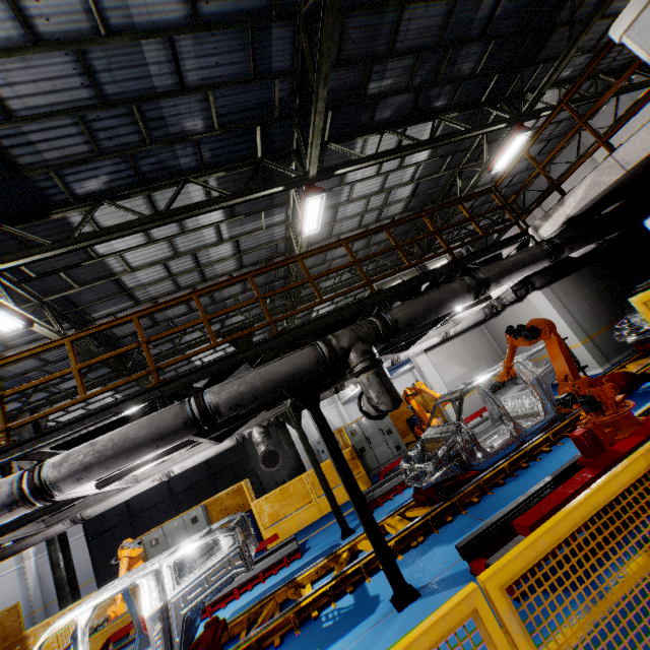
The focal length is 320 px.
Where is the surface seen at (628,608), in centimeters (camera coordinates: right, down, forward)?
(256, 240, 274)

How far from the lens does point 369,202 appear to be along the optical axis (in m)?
12.5

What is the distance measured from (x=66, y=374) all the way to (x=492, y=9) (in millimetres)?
11834

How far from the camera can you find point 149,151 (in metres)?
6.94

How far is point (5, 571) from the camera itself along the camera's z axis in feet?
71.6

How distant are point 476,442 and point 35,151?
9.96 metres

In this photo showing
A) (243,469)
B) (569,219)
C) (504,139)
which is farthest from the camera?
(243,469)

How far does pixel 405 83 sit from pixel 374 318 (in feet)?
23.3

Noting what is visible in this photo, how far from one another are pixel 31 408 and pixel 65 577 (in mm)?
5902

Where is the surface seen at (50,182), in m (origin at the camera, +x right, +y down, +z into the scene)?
(-5.53, -2.87, 6.54)

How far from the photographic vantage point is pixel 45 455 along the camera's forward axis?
4.45 m

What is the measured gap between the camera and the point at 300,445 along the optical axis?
1073 inches

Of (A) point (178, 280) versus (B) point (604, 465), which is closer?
(B) point (604, 465)

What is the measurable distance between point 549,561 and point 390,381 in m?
2.72

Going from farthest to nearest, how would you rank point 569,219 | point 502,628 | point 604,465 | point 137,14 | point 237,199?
point 237,199 > point 569,219 > point 137,14 > point 604,465 > point 502,628

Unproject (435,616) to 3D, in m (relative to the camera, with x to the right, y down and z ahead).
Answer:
(0.49, 1.31, 1.45)

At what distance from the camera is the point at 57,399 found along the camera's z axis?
1243 centimetres

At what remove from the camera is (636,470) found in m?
1.81

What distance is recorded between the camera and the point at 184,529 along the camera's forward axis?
456 inches

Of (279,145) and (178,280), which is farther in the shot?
(178,280)

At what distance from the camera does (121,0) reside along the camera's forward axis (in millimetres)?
4801

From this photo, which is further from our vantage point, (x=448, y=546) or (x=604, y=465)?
(x=448, y=546)

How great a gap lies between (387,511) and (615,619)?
6011 mm
